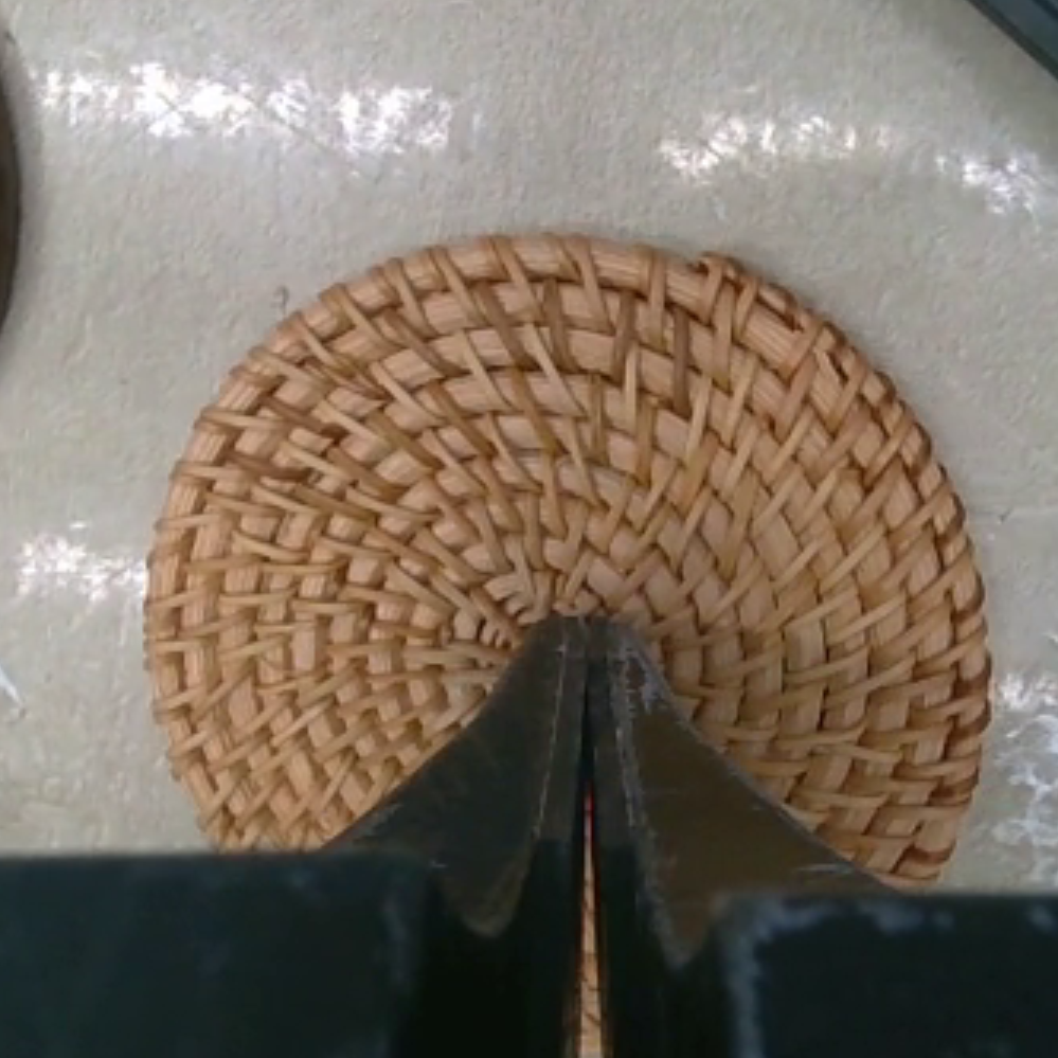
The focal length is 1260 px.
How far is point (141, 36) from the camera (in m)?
0.154
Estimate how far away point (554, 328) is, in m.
0.146
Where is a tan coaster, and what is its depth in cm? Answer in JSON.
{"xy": [506, 430], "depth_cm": 14.9}
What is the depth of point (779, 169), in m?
0.144
